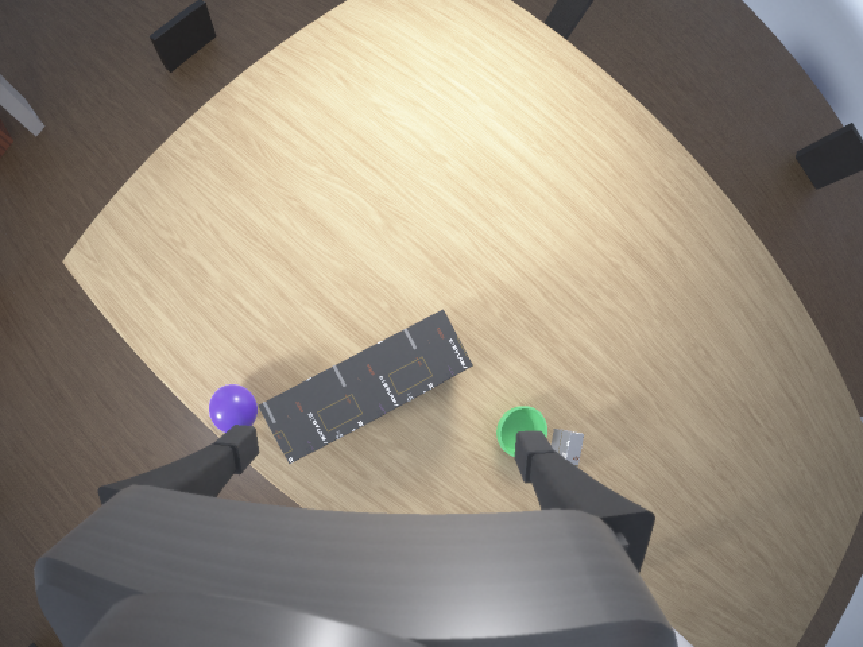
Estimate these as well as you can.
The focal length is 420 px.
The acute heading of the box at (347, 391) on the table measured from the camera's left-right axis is 28°.
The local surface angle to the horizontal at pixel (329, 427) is 0°.
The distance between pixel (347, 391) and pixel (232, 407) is 13.3 centimetres.
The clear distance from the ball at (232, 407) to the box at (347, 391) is 1.5 centimetres.
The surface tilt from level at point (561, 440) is 89°.
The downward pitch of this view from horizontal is 77°.
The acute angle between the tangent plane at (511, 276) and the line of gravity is 90°.
